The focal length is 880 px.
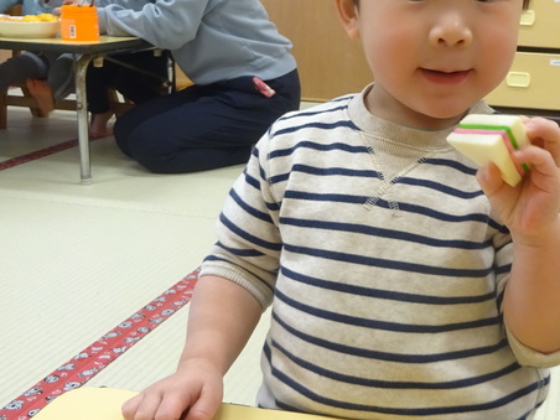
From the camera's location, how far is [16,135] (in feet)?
11.3

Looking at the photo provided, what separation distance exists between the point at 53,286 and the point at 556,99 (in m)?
2.27

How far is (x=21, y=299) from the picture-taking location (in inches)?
69.6

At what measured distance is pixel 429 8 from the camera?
21.5 inches

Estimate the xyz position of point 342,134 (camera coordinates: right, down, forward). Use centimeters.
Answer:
(5, -6, 67)

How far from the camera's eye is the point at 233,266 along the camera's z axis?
2.35 ft

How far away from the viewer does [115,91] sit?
3643 millimetres

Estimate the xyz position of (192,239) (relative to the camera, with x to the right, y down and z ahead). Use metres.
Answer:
(-0.20, 0.07, 2.13)

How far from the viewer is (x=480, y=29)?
54 centimetres

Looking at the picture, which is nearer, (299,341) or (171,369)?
(299,341)

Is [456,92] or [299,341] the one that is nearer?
[456,92]

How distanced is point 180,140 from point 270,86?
1.24 ft

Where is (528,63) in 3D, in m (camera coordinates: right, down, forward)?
(0.98, -0.58, 3.38)

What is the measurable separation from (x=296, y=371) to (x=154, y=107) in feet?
7.74

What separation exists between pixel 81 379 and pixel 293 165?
85 centimetres

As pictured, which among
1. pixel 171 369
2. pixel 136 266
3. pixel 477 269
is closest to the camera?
pixel 477 269

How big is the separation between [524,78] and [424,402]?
9.81ft

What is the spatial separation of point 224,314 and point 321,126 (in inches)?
6.4

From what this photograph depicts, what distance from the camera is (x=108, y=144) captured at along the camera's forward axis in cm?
333

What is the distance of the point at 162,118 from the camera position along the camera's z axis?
2.77 m

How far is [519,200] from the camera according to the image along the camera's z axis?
47cm

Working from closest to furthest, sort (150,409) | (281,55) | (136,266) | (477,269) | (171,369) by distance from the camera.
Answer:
(150,409) < (477,269) < (171,369) < (136,266) < (281,55)

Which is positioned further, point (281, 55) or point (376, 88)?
point (281, 55)
